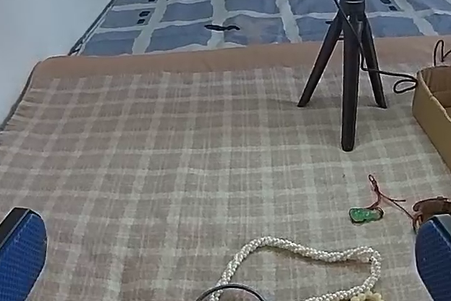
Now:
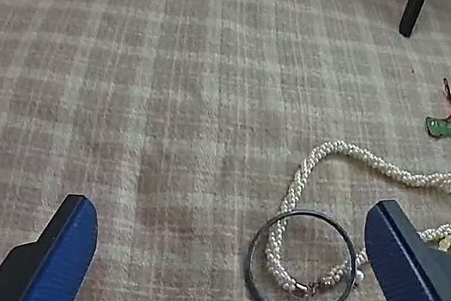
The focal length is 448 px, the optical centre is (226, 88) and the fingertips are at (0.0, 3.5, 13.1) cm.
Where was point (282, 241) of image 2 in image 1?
out of view
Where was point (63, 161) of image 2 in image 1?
[74, 266]
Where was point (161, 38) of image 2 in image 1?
[144, 186]
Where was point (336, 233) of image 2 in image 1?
[258, 300]
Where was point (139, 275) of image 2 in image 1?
out of view
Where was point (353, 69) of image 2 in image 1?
[289, 185]
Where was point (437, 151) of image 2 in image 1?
[359, 232]
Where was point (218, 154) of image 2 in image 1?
[176, 255]
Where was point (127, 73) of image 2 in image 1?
[118, 211]
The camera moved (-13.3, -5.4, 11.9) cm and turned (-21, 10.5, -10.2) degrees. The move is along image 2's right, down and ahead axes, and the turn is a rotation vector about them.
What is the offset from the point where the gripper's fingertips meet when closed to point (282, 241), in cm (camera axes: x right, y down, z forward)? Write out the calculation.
Match in image 1: out of view, so can't triangulate
Depth by eye ≈ 26.5 cm
Right of the camera ≈ 3.5 cm
Down from the camera ≈ 9.5 cm
From the fingertips = (right, down, depth) - fingertips = (3.5, 9.5, 26.5) - (0.0, 3.5, 13.1) = (3.5, 6.0, 13.4) cm
Between the fingers? no
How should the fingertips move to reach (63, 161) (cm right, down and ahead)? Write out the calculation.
Match in image 1: (74, 266)
Lens distortion: too large to triangulate
Depth by eye ≈ 26.9 cm
Right of the camera ≈ -10.4 cm
Down from the camera ≈ 4.6 cm
From the fingertips = (right, down, depth) - fingertips = (-10.4, 4.6, 26.9) - (0.0, 3.5, 13.1) = (-10.4, 1.1, 13.8) cm
Between the fingers? no
